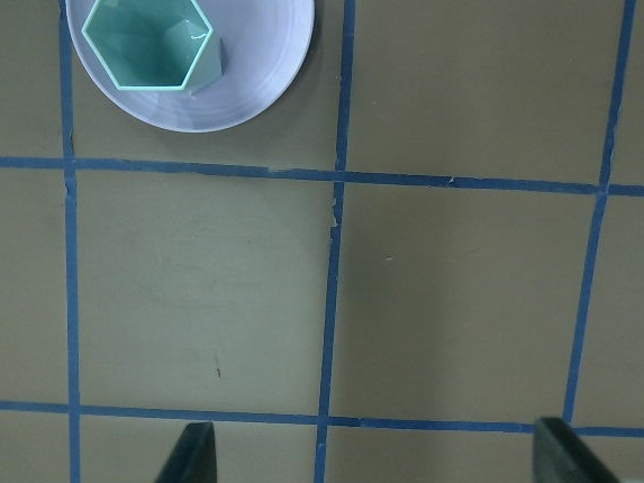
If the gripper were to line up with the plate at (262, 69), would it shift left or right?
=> Left.
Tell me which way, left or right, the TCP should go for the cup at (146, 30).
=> Left.
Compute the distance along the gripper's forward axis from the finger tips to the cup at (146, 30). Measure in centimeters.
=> About 28.3 cm.
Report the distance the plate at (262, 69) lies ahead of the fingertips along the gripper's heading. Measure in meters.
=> About 0.312 m.
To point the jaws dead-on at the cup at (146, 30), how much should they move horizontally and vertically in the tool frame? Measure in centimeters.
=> 16.3 cm to the left, 19.9 cm up.
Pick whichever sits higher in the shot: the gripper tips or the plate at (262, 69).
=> The plate at (262, 69).
